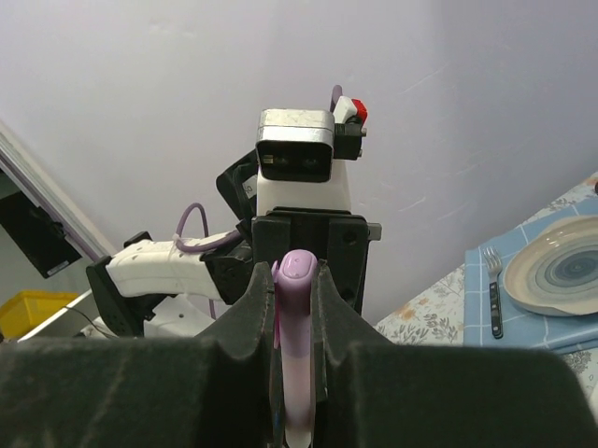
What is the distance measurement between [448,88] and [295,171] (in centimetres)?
59.0

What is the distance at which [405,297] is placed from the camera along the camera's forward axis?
0.763 metres

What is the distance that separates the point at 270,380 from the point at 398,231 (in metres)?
0.678

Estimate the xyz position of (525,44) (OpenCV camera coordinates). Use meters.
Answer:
(0.414, -0.337, 0.664)

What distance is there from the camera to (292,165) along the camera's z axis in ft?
0.697

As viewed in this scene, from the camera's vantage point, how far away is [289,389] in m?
0.167

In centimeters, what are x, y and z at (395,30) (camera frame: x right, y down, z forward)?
(17.7, -36.3, 66.8)

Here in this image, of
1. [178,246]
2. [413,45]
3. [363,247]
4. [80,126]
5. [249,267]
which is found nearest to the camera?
[363,247]

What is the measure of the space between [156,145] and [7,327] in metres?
2.413

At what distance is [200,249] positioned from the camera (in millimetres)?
385

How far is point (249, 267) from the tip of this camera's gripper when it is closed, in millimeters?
188

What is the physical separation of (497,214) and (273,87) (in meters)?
0.505

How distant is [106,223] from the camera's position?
2.491 ft

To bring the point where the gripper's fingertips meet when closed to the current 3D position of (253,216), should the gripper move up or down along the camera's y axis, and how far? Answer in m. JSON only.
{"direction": "up", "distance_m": 0.029}

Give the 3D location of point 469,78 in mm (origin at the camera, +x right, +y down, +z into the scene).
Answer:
(317, -279, 679)

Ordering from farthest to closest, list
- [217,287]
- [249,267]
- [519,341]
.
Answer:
[519,341] > [217,287] > [249,267]

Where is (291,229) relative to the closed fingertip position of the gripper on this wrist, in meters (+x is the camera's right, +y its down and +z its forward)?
(-0.003, -0.019, 0.065)

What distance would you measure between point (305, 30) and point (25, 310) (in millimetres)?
2559

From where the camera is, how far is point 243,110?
70.5cm

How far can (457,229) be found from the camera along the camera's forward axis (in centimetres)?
73.3

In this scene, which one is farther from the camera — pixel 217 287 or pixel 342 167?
pixel 217 287

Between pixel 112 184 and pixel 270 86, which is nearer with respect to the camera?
pixel 270 86

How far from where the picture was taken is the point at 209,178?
0.732 metres

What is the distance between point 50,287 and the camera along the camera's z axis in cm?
267.2

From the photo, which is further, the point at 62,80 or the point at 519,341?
the point at 62,80

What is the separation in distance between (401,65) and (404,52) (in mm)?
23

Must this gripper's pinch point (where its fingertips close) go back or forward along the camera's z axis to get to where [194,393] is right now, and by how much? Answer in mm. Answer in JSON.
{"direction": "back", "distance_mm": 110}
